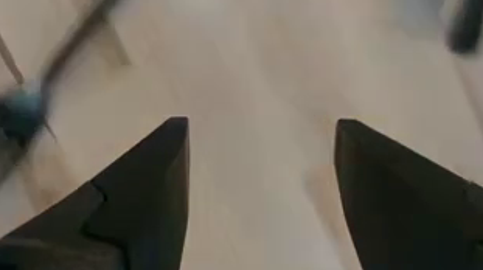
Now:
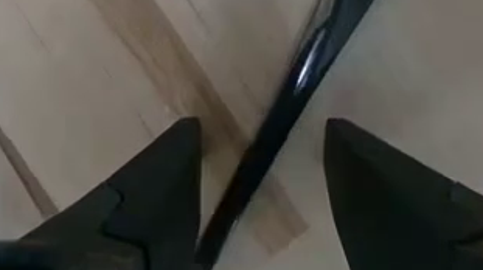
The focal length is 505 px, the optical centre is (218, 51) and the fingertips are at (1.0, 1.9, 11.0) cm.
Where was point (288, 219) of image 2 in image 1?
[120, 52]
